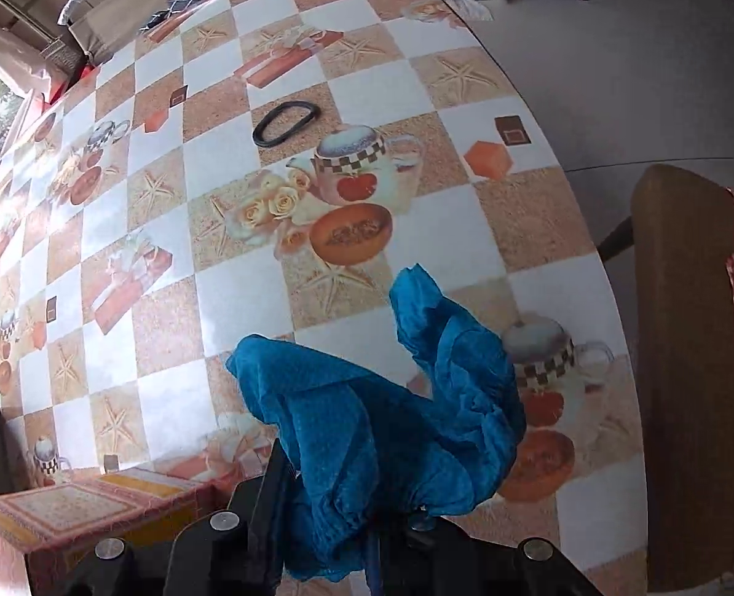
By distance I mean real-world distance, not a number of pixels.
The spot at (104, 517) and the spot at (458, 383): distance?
approx 17 cm
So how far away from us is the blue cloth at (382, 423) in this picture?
Maybe 9 cm.
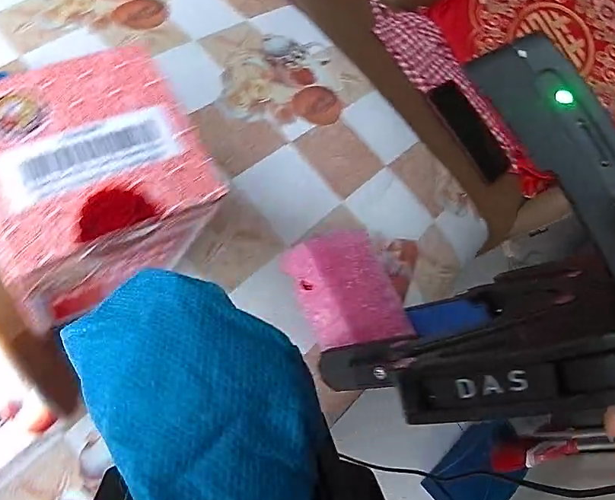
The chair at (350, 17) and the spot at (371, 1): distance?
approx 8 cm
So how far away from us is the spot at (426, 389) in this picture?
Maybe 13 cm.
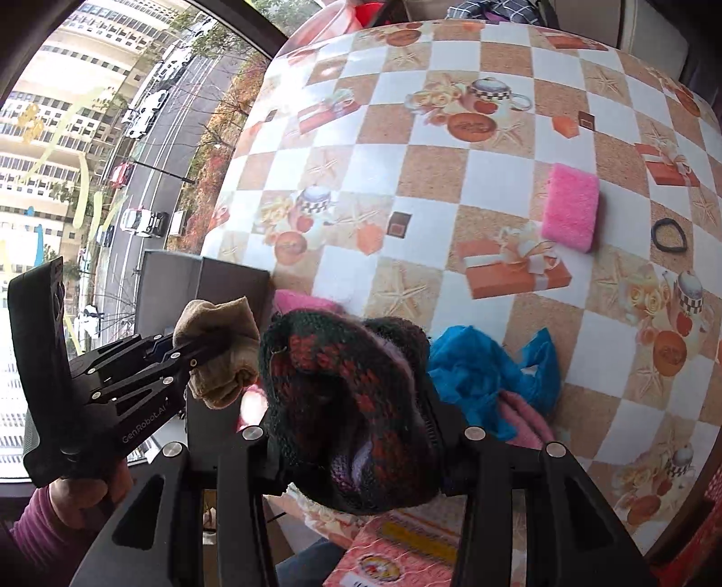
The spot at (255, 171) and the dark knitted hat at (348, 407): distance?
approx 40 cm
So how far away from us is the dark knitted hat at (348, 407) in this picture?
Maybe 7 cm.
